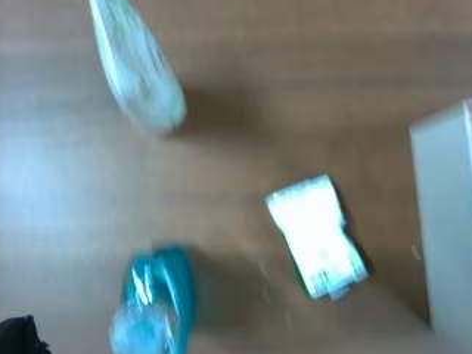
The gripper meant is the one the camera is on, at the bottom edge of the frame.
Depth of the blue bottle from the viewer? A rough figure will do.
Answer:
24 cm.
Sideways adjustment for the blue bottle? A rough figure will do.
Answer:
Left 6 cm.
